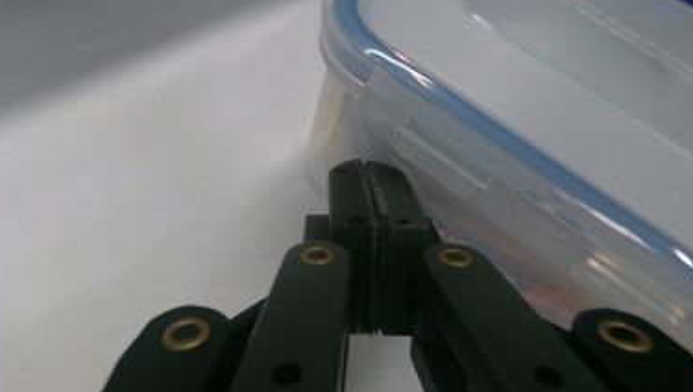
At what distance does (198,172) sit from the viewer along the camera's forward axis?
13.1 cm

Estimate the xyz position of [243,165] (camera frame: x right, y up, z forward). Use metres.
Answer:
(-0.035, 0.010, 0.136)

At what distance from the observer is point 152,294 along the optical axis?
0.363 ft

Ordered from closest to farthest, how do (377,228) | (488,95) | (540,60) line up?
(377,228) → (488,95) → (540,60)

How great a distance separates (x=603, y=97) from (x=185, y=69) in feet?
0.63

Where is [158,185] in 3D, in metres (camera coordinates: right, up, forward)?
(-0.060, 0.003, 0.125)

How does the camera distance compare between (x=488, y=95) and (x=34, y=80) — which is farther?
(x=488, y=95)

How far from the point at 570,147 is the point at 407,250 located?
0.424 ft

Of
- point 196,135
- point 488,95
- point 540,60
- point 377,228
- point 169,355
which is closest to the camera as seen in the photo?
point 169,355

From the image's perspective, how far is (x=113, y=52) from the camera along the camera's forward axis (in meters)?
0.14

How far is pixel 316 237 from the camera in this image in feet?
0.30

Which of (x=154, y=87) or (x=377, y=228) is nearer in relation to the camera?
(x=377, y=228)

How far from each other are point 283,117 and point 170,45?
0.169 feet

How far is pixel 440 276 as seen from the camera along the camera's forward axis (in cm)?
7.0

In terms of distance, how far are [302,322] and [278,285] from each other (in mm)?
10

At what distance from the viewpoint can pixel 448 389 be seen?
0.07 metres

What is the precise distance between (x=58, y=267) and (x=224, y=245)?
4.5cm

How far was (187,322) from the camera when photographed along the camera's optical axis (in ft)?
0.20

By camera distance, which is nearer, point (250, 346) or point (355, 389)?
point (250, 346)

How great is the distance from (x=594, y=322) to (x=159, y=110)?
137mm

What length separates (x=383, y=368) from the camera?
0.12 meters

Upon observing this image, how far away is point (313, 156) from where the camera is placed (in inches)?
5.54

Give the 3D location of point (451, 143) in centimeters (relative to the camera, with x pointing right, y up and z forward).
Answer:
(3.0, 1.5, 11.4)
